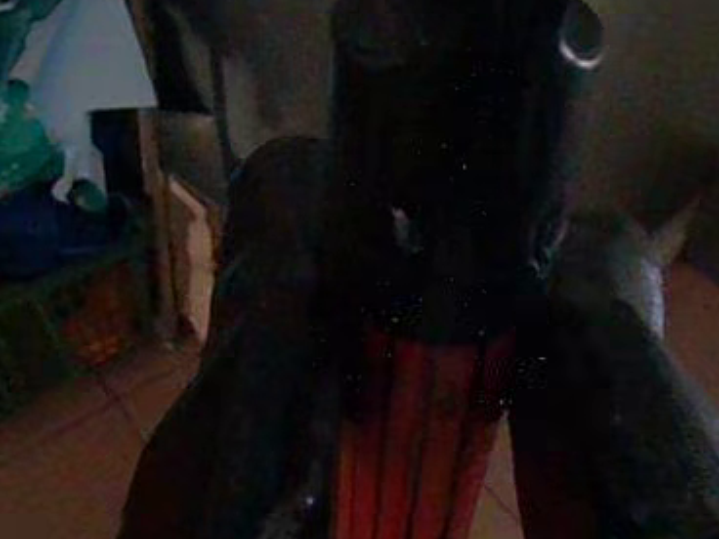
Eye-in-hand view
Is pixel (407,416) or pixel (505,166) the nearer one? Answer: pixel (505,166)
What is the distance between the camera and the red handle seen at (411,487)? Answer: approximately 3.8 in
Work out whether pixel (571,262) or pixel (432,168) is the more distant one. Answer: pixel (571,262)
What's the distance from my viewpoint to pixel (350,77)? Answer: approximately 2.5 in
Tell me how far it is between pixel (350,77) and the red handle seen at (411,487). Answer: approximately 2.1 in
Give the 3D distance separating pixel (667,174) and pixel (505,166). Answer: approximately 38.3 in
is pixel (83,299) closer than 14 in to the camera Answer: no
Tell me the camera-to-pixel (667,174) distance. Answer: approximately 37.8 in
